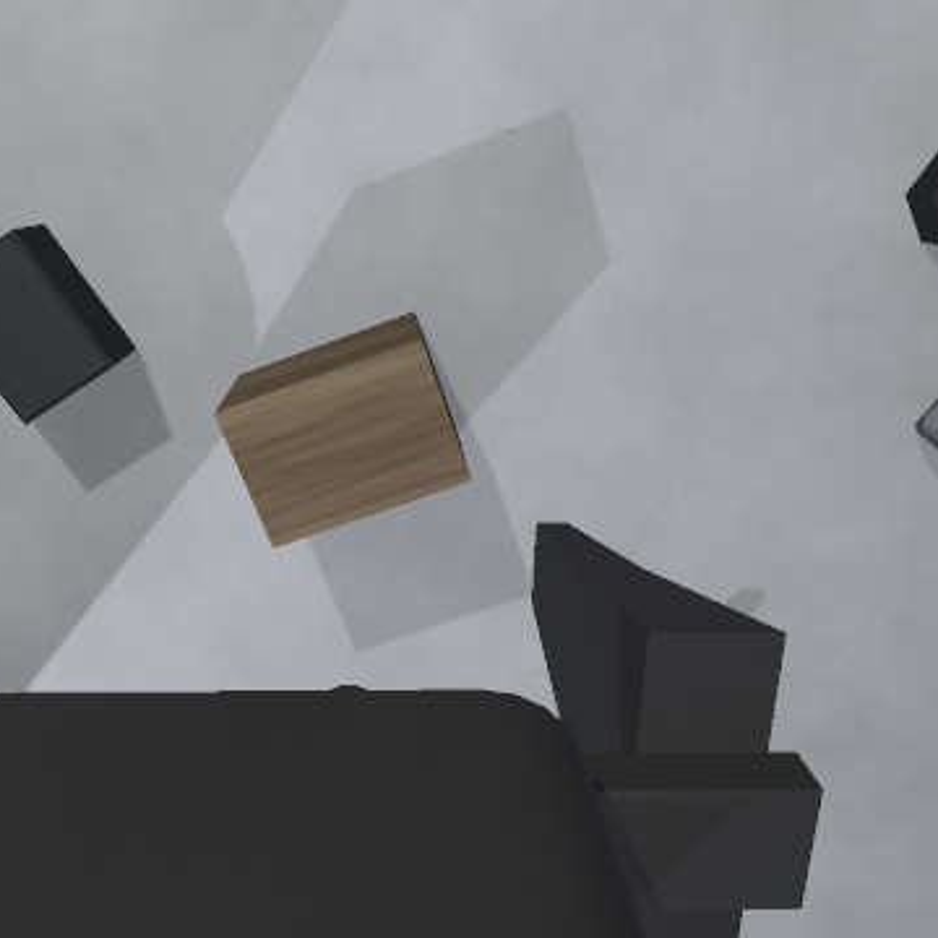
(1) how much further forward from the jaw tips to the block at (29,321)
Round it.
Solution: About 12 cm.
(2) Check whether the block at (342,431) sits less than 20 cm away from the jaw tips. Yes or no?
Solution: yes
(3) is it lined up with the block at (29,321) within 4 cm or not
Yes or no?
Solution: no
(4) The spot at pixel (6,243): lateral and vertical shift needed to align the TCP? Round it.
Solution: Slide 7 cm to the left and 4 cm up.
